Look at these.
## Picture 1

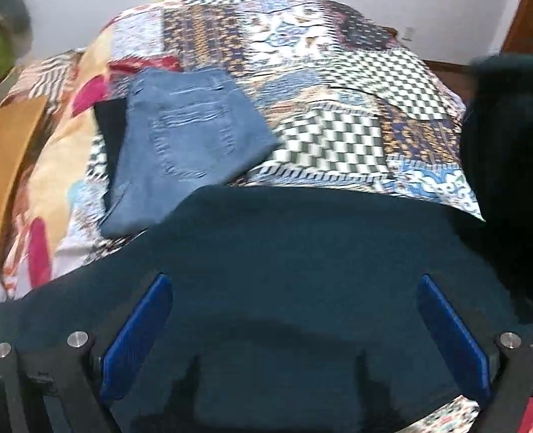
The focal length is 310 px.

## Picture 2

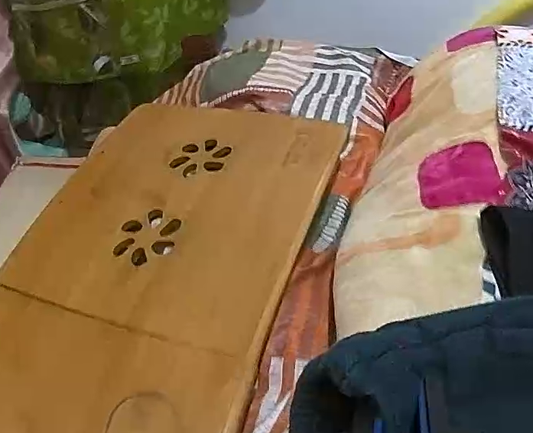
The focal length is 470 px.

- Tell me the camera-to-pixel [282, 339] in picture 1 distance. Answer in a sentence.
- Pixel [282, 339] in picture 1 lies at roughly 19.5 cm from the camera.
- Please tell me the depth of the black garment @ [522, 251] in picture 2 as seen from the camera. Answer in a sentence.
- The estimated depth of the black garment @ [522, 251] in picture 2 from the camera is 36.9 cm.
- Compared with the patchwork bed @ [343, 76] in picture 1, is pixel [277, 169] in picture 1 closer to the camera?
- Yes.
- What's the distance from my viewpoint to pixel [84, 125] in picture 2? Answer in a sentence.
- The z-distance from the camera to pixel [84, 125] in picture 2 is 154.4 cm.
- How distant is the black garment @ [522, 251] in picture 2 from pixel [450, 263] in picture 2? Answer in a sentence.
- Pixel [450, 263] in picture 2 and the black garment @ [522, 251] in picture 2 sit about 6.6 cm from each other.
